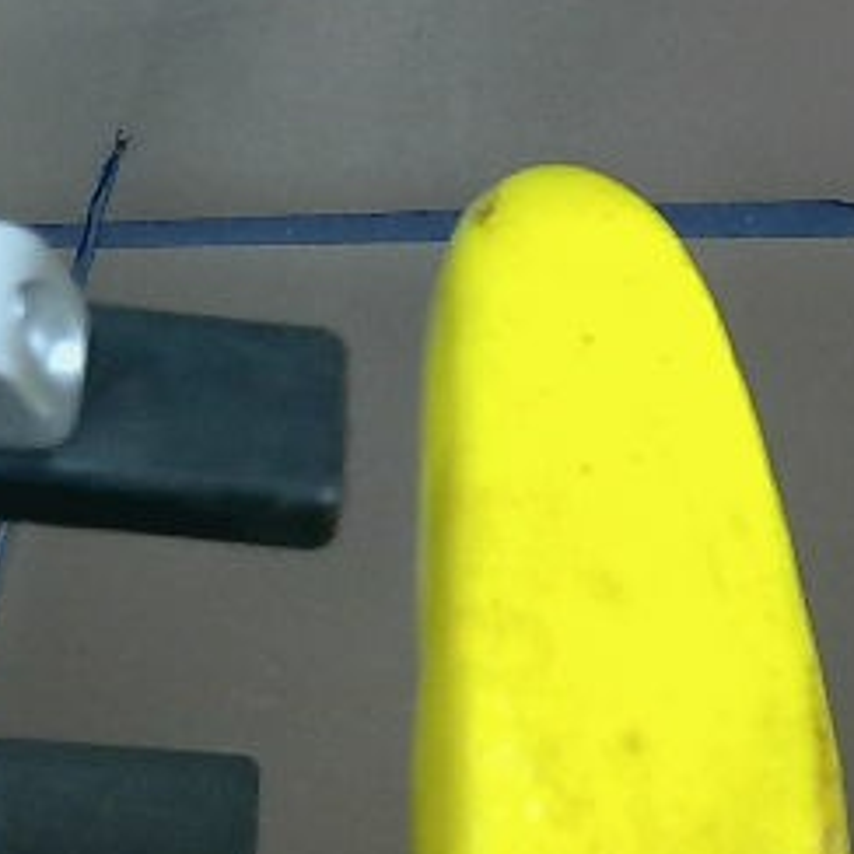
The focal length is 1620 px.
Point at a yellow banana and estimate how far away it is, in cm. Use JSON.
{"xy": [635, 771], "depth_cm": 12.7}
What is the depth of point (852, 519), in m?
0.37
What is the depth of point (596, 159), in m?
0.45
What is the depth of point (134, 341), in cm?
20.5
